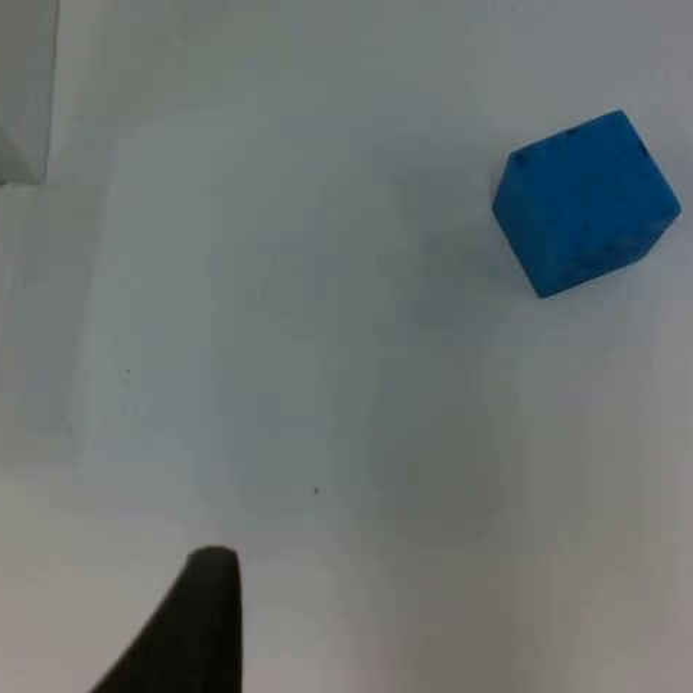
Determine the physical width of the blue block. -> 6.8 cm.
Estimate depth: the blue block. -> 34.6 cm.
